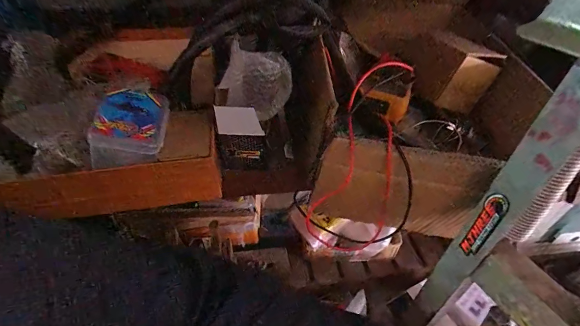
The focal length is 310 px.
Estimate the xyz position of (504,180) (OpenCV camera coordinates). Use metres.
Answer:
(0.198, 0.016, 0.284)

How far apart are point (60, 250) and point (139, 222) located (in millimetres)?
137

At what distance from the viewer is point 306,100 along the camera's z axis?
34.7 cm

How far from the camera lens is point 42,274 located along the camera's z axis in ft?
1.780

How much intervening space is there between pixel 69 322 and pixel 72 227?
0.185 metres

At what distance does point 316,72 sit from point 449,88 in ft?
0.831

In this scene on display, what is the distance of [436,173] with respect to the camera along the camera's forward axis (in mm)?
329

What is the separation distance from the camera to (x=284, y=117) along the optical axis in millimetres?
357

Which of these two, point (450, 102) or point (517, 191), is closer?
point (517, 191)

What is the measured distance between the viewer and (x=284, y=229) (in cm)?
71.1

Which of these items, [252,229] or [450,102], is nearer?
[450,102]

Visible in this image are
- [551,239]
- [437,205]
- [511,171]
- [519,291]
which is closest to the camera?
[511,171]

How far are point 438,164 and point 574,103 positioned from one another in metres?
0.121

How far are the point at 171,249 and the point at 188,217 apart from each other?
0.293 ft

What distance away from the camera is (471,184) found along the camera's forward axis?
33.6 cm

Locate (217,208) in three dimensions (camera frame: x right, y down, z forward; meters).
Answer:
(-0.141, 0.089, 0.595)

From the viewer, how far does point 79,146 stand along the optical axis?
29.6 cm

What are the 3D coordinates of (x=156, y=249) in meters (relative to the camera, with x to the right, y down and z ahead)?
(-0.268, 0.173, 0.618)

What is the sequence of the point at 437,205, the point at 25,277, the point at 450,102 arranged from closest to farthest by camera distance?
the point at 437,205 < the point at 450,102 < the point at 25,277

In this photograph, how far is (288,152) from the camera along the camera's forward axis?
38.5 centimetres

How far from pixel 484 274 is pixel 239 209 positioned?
1.354 ft

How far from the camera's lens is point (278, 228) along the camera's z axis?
0.711 meters

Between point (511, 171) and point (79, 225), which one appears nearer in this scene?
point (511, 171)
